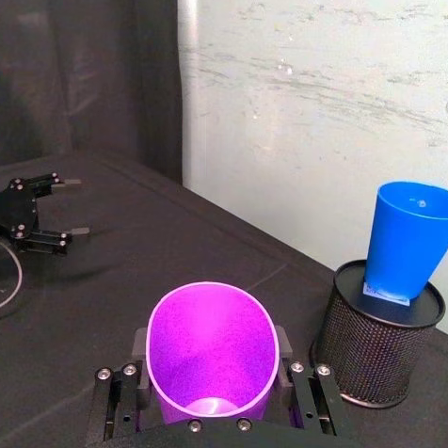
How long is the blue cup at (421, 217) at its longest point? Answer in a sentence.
It comes to about 9.4 cm.
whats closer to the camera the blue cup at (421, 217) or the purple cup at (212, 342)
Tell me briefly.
Should be the purple cup.
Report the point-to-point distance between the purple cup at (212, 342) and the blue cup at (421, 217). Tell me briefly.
approx 18.1 cm
